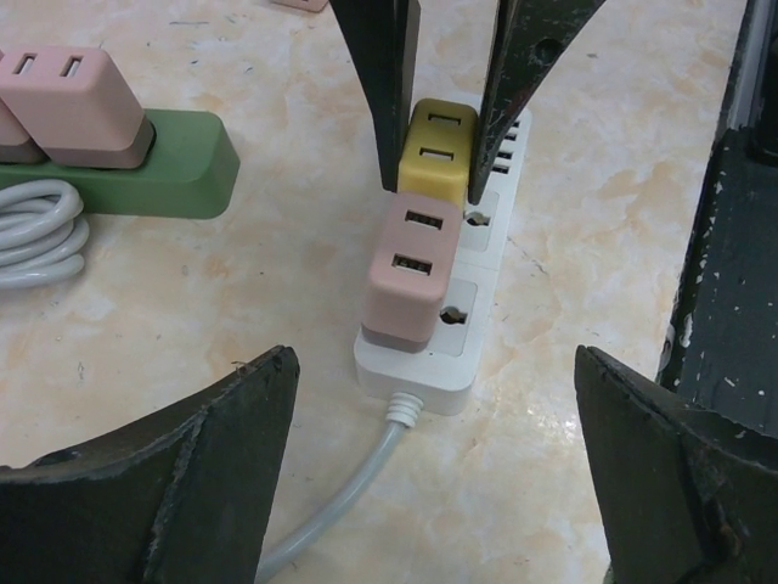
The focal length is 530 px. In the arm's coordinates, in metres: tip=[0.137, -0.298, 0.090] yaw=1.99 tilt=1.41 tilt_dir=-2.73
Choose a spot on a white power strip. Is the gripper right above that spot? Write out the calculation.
White power strip: at (430, 374)
Spot straight below the gripper: (432, 437)
Gap right in the picture: about 0.000 m
Gap up in the picture: about 0.014 m
Picture right, in the arm's axes = (cos(yaw), sin(yaw)) = (cos(1.99), sin(1.99)) = (-0.407, 0.913)
Picture up, in the arm's axes = (-sin(yaw), cos(yaw)) = (-0.913, -0.407)
Move = gap right * picture right + gap up * picture up = 0.000 * (-0.407, 0.913) + 0.014 * (-0.913, -0.407) = (-0.013, -0.006) m
Goal = tip + move = (0.137, -0.298) + (-0.013, -0.006) = (0.124, -0.304) m
Distance to move = sqrt((-0.013)^2 + (-0.006)^2) = 0.014 m
Lined up (within 0.02 m)? 0.014 < 0.02, so yes
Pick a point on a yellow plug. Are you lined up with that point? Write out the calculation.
Yellow plug: at (441, 130)
Spot straight below the gripper: (432, 437)
Gap right in the picture: about 0.003 m
Gap up in the picture: about 0.092 m
Picture right, in the arm's axes = (cos(yaw), sin(yaw)) = (cos(1.99), sin(1.99)) = (-0.407, 0.913)
Picture up, in the arm's axes = (-sin(yaw), cos(yaw)) = (-0.913, -0.407)
Move = gap right * picture right + gap up * picture up = 0.003 * (-0.407, 0.913) + 0.092 * (-0.913, -0.407) = (-0.085, -0.035) m
Goal = tip + move = (0.137, -0.298) + (-0.085, -0.035) = (0.052, -0.333) m
Distance to move = sqrt((-0.085)^2 + (-0.035)^2) = 0.092 m
Lined up (within 0.02 m)? 0.092 >= 0.02, so no
